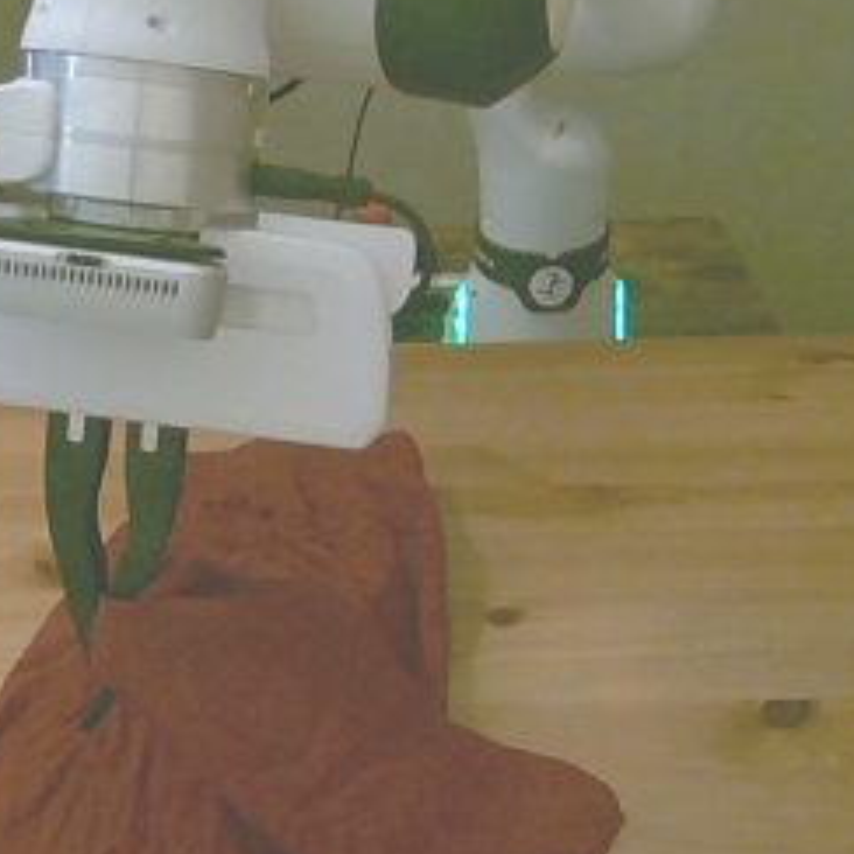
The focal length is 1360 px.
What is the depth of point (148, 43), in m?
0.44
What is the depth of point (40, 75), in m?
0.45
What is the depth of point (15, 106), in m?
0.45
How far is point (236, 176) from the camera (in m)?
0.47
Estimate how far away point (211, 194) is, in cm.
46.0
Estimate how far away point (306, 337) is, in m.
0.48
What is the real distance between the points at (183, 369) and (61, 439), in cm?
5.6
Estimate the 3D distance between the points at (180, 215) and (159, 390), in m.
0.06
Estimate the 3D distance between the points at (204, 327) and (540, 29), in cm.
16.3
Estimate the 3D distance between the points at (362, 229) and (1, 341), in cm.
13.6
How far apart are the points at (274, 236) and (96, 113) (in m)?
0.07
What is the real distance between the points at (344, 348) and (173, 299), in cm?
6.4
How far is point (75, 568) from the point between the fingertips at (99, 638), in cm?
3.5
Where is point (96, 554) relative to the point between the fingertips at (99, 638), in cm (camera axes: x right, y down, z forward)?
0.2, -3.5, -1.8
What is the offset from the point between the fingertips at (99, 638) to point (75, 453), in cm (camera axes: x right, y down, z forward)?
-0.4, -7.3, -3.0
